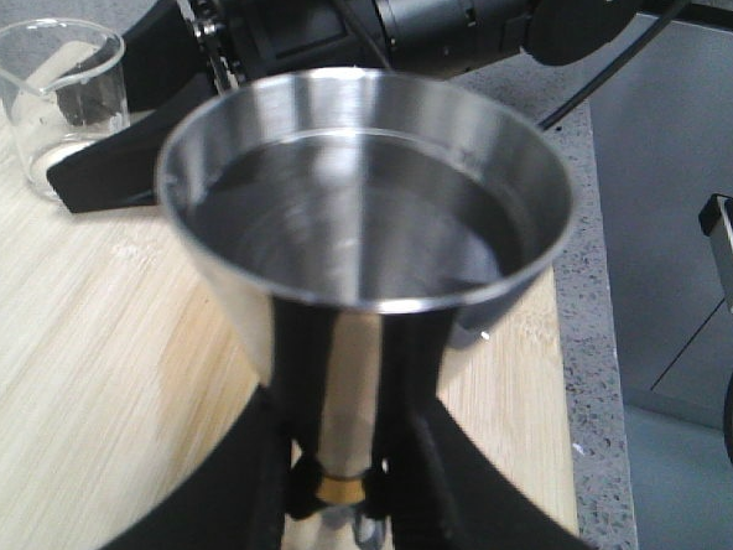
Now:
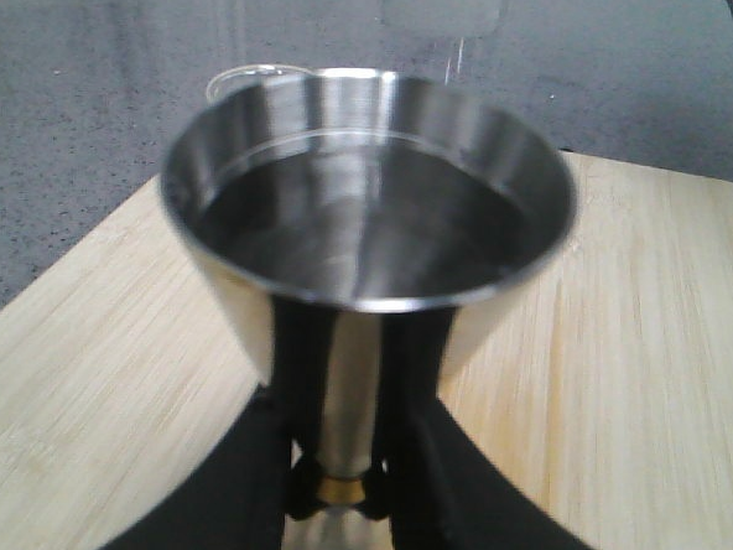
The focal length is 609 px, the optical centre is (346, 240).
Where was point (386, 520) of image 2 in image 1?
on the gripper
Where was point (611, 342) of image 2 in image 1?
hidden
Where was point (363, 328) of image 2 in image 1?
moved
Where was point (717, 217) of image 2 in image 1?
hidden
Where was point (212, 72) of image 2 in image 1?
[40, 15]
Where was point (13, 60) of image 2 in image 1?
out of view
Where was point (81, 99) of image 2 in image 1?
out of view
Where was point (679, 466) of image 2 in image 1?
hidden
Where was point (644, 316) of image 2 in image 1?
hidden
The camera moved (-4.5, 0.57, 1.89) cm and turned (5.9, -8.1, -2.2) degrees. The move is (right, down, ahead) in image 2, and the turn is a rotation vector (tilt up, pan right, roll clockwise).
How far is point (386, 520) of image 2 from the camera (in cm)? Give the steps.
Same point in image 1: it moves with the camera, so can't triangulate
Depth by eye ≈ 6.8 cm
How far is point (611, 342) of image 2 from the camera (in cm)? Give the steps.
Same point in image 1: hidden, so can't triangulate
Depth by eye ≈ 22.1 cm
